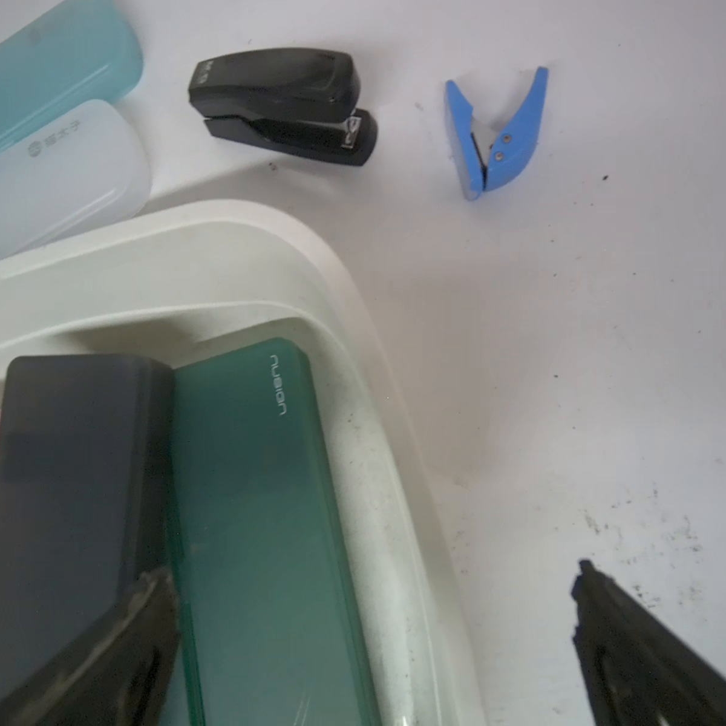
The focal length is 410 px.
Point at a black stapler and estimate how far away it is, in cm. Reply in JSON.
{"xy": [273, 99], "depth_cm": 21.0}
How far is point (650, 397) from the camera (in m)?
0.190
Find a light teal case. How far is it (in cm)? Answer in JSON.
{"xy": [71, 58], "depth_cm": 27.4}
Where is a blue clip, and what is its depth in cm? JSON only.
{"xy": [491, 155], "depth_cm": 20.1}
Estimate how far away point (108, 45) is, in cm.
27.0
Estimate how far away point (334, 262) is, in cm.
14.1
